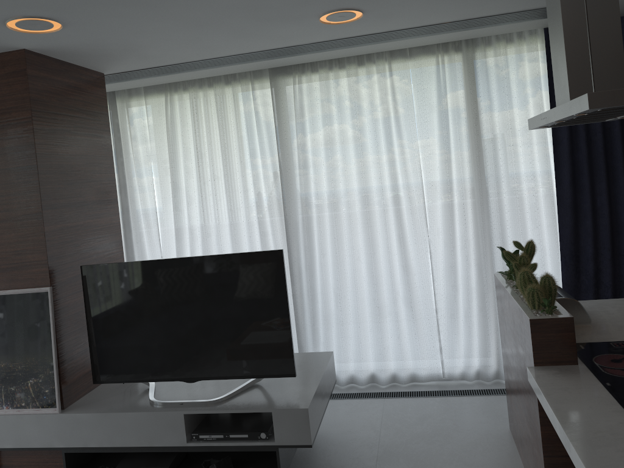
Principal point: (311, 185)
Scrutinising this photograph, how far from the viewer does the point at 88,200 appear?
3470 mm

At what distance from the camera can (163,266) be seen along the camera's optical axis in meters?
3.07

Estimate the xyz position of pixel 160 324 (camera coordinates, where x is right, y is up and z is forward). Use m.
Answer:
(-0.87, -0.79, 3.08)

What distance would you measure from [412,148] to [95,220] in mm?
2307

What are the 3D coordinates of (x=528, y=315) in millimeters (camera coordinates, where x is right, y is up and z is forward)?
(945, -565, 2349)

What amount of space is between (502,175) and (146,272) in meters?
2.61

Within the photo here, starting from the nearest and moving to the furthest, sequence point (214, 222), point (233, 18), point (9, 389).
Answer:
1. point (233, 18)
2. point (9, 389)
3. point (214, 222)

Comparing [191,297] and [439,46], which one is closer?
[191,297]

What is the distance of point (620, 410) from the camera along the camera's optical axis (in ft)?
6.01

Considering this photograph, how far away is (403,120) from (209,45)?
1588 mm

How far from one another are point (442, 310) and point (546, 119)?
6.54 feet

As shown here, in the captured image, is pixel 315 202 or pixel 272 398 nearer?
pixel 272 398

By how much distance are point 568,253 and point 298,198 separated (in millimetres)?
2033

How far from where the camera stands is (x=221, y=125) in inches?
171

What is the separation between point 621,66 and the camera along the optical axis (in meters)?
2.46

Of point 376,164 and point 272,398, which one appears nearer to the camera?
point 272,398

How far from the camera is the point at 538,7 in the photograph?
327 centimetres

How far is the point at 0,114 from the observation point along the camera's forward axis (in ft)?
10.0

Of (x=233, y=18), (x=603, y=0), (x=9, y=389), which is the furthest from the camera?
(x=9, y=389)

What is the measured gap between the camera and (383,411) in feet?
12.3

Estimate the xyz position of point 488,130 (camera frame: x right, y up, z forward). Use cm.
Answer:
(131, 41, 398)

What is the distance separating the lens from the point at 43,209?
304cm

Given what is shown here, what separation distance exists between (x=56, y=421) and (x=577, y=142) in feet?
12.4
